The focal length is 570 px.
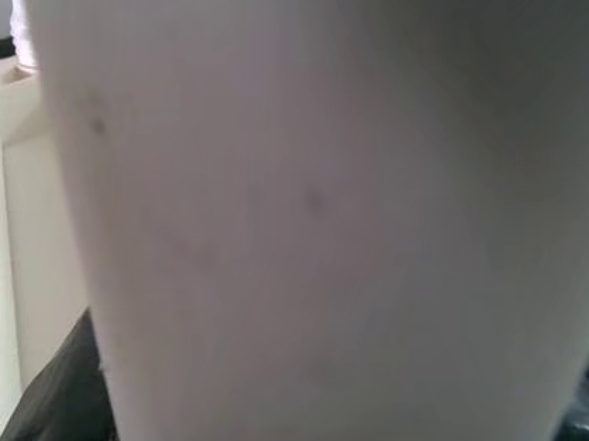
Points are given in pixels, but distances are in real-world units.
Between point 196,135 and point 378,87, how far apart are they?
0.02m

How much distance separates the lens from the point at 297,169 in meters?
0.05

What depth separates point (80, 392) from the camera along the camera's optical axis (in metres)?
0.06

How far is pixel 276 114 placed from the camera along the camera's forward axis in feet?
0.16

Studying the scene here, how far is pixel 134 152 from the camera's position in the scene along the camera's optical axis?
55 mm

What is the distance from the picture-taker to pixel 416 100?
0.159ft

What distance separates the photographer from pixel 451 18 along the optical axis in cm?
4.6

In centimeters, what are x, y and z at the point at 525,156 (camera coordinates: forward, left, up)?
(5.3, -2.0, 0.6)

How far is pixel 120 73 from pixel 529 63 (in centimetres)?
3.6

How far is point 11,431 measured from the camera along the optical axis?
61 millimetres

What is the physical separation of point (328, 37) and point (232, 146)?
0.01m

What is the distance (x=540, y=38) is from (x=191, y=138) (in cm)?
3.1

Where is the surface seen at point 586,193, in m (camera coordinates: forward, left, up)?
(0.063, -0.030, 0.003)

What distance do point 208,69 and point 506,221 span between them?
0.03 metres

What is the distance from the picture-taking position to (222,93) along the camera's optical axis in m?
0.05

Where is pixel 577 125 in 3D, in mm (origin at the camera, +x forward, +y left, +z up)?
(55, -26, 9)

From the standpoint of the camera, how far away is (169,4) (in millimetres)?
49
